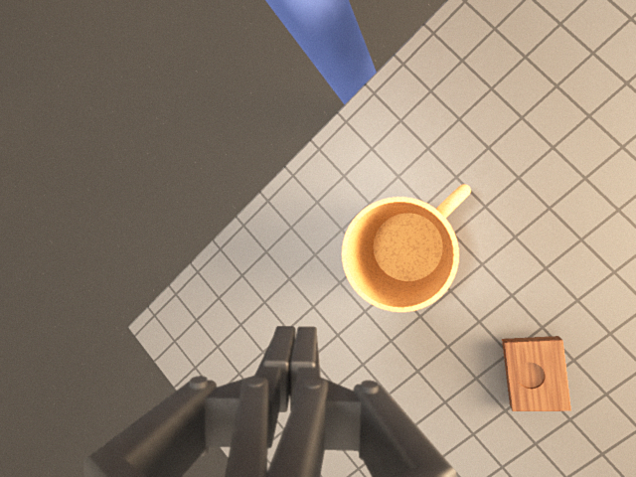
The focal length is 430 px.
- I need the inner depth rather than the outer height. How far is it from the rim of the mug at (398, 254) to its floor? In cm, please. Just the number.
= 10
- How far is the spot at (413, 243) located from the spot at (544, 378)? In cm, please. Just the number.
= 16
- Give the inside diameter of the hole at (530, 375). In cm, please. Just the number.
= 2
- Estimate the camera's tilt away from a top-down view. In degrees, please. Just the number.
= 15
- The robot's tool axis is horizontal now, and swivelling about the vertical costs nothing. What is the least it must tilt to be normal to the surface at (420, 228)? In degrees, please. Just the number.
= 90
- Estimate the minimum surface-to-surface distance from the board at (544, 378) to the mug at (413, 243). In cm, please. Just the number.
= 8
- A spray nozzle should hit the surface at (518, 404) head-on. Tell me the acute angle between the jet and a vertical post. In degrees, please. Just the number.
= 0
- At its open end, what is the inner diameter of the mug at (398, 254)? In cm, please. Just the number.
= 8
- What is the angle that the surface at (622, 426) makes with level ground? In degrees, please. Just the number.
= 0
